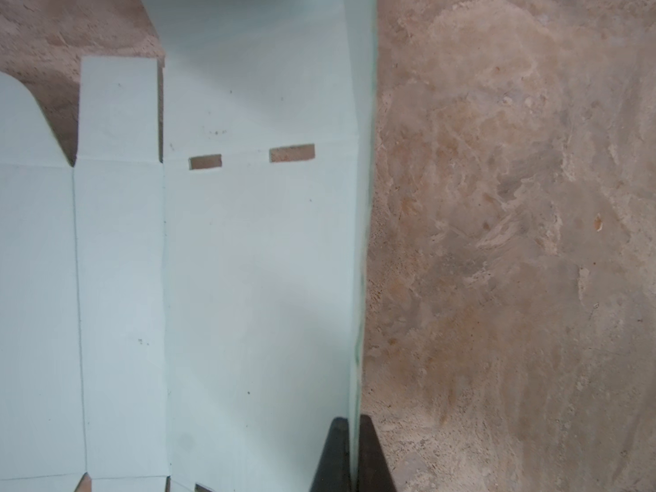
Query: Depth reading at point 415,187? Answer in a sentence.
Result: The depth is 19.0 cm.
Query: please estimate depth for the slotted base panel seen at 257,276
Answer in a sentence.
Result: It's about 12.6 cm away.
Query: Taking depth into account, what's the distance between point 245,255 and the slotted base panel seen at 257,276? Answer in a sentence.
Result: The distance is about 1.0 cm.
Query: which is nearer, point 434,458 or point 245,255
Tell me briefly.
Result: Point 245,255, it seems.
